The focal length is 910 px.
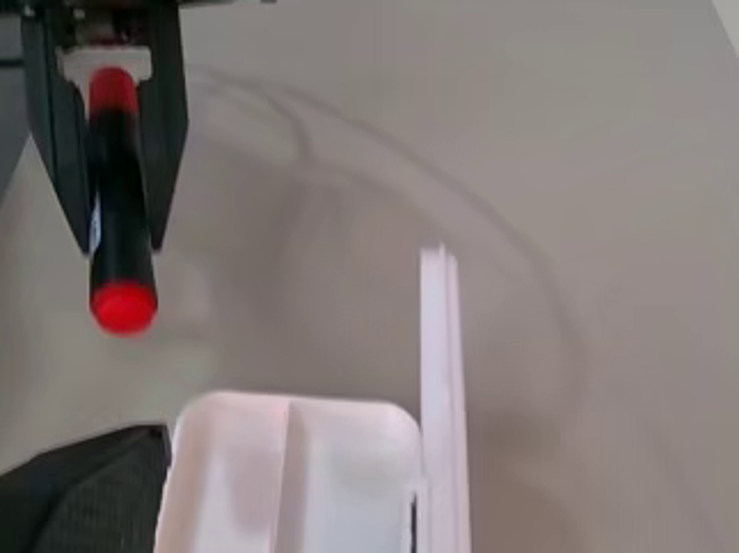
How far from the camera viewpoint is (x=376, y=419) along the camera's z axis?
325 millimetres

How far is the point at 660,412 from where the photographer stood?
0.337m

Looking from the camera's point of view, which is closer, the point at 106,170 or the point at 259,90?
the point at 106,170

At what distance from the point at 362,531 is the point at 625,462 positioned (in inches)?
3.92

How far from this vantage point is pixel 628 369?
35.1 centimetres

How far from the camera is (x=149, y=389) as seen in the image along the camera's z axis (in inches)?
12.99

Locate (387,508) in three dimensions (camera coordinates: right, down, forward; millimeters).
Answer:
(6, 79, 302)

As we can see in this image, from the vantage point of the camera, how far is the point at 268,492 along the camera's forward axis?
0.995ft

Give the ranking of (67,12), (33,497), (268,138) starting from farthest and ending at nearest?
(268,138) > (67,12) > (33,497)

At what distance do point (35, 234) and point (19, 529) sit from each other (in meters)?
0.332

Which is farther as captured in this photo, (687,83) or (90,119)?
(687,83)

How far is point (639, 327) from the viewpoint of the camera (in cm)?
36.6

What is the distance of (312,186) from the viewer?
41.2 cm

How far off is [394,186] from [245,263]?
82mm

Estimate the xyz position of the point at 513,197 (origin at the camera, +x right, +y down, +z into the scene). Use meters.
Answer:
(0.066, -0.035, 0.416)

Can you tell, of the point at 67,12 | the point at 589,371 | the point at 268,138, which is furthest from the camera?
the point at 268,138

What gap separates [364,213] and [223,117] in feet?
0.298

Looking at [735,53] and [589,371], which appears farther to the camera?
[735,53]

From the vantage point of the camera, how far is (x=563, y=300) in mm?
374

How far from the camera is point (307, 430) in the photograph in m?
0.320

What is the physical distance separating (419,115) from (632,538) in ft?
0.777

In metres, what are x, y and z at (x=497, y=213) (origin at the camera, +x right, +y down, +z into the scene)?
(0.057, -0.028, 0.408)

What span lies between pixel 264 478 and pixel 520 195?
0.612 feet
